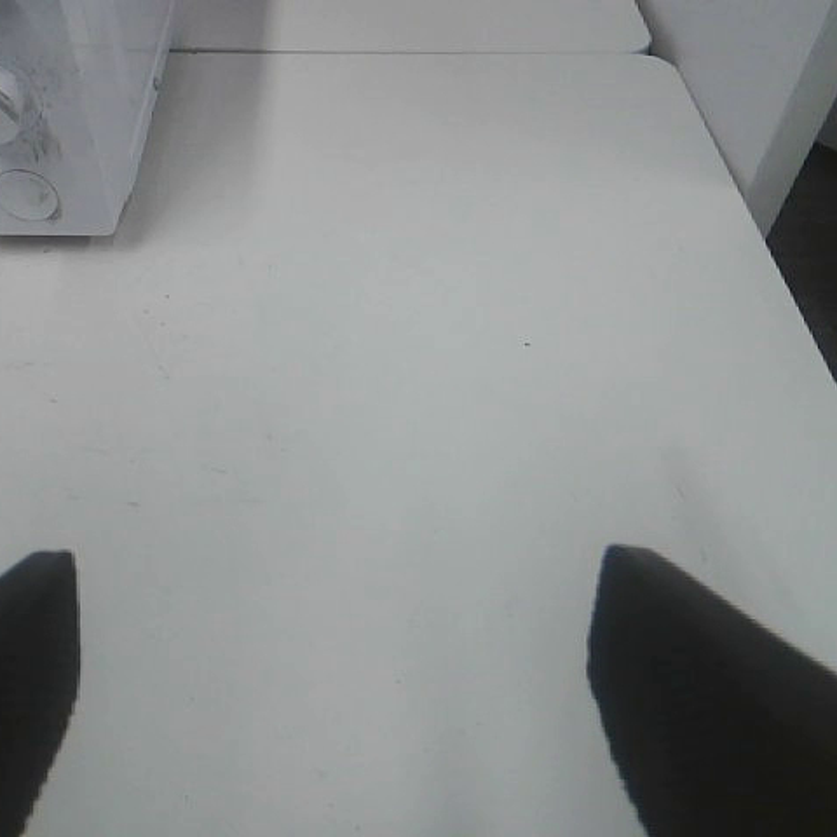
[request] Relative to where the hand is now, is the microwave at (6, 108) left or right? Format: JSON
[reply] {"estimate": "left"}
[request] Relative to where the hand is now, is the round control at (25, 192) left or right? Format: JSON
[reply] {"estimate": "left"}
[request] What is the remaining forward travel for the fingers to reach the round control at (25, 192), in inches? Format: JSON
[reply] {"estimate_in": 15.9}
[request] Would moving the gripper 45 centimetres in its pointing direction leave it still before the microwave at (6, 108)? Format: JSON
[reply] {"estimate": false}
